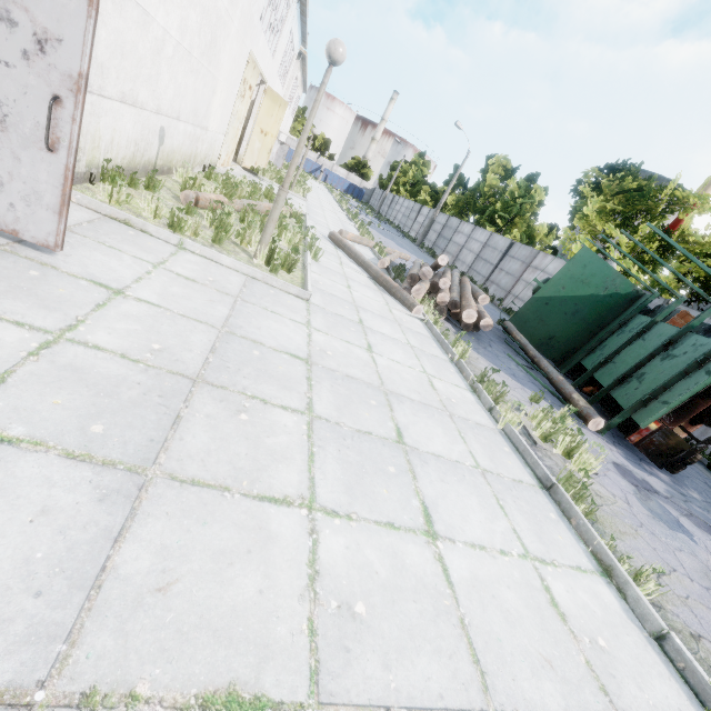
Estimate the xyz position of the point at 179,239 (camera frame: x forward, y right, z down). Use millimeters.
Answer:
(5141, -2546, -1679)

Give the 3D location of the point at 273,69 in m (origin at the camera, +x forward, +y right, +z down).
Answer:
(17.55, -4.03, -14.12)

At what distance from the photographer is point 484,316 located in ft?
31.3

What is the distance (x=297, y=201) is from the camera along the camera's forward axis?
17766mm

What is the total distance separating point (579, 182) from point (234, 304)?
76.1 feet

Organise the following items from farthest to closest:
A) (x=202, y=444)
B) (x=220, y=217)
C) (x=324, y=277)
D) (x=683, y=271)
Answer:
(x=683, y=271) → (x=324, y=277) → (x=220, y=217) → (x=202, y=444)

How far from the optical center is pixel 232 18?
9.23m

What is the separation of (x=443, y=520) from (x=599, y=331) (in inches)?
451

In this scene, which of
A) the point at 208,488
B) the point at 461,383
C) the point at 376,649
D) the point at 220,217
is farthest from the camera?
the point at 220,217

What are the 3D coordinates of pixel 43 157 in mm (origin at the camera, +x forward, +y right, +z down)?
(3018, -2645, -1683)

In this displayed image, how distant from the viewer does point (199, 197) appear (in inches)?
287

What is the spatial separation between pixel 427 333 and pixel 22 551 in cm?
705

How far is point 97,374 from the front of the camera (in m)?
2.48

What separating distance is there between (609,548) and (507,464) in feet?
3.87

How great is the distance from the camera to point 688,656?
2688mm

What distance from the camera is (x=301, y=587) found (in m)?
1.92

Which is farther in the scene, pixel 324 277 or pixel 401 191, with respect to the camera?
pixel 401 191

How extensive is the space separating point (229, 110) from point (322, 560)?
14.8m

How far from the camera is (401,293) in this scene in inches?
348

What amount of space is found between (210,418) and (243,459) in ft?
1.43

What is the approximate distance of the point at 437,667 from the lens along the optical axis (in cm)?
190

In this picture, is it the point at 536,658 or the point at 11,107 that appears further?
the point at 11,107
